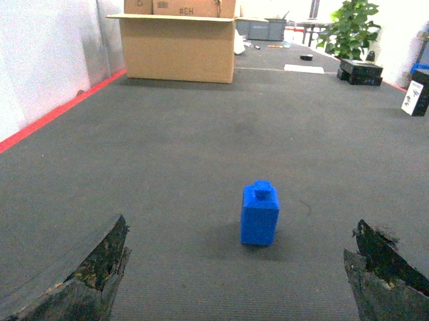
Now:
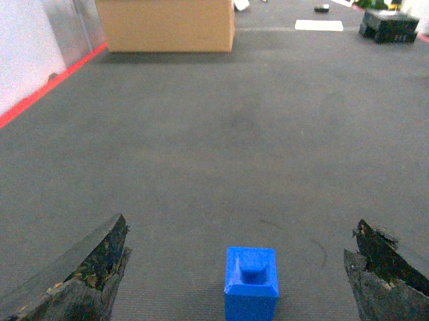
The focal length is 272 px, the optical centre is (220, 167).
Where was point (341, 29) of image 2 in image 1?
[322, 72]
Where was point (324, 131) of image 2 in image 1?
[309, 139]
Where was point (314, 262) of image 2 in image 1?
[302, 212]
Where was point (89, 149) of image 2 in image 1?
[121, 142]
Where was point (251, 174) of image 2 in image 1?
[253, 162]
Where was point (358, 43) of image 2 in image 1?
[336, 83]
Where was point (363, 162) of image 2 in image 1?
[338, 159]
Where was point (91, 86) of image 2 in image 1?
[115, 101]
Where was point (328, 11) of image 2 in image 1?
[311, 59]
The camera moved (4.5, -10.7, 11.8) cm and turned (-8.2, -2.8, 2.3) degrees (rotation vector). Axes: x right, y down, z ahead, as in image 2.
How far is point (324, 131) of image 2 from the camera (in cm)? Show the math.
Match in image 1: (309, 139)
Lens distortion: small
Corrected for the turn = (309, 139) rotated by (8.2, 2.8, -2.3) degrees = (325, 94)
Parallax in y = 94 - 131 = -37 px
Pixels from centre = 94 - 167 = -73 px
Depth = (focal length * move down - pixels from centre * move ahead) / parallax = (272 * (-10.7) - (-73) * 11.8) / (-37) = (-2910.4 - (-861.4)) / (-37) = -2049 / (-37) = 55.4 cm
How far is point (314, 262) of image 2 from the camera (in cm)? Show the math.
Match in image 1: (302, 212)
Lens distortion: small
Corrected for the turn = (302, 212) rotated by (8.2, 2.8, -2.3) degrees = (317, 169)
Parallax in y = 169 - 262 = -93 px
Pixels from centre = 169 - 167 = 2 px
Depth = (focal length * move down - pixels from centre * move ahead) / parallax = (272 * (-10.7) - 2 * 11.8) / (-93) = (-2910.4 - 23.6) / (-93) = -2934 / (-93) = 31.5 cm
